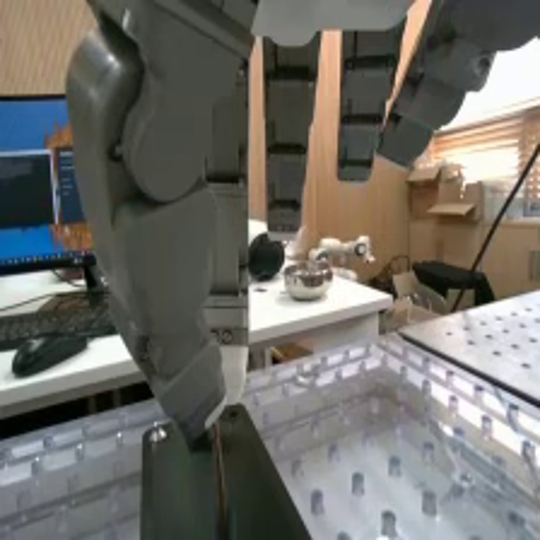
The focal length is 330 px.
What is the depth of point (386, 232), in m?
3.15
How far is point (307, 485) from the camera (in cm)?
18.0
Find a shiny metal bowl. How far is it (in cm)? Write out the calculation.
Position in the image: (309, 280)
Edges: (285, 280), (331, 280)
Size in the image = 331 − 285 = 46 px
Real size ≈ 10.3 cm
Depth = focal length × real size / size in the image = 330 × 10.3 / 46 = 73.9 cm
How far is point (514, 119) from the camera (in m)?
2.56
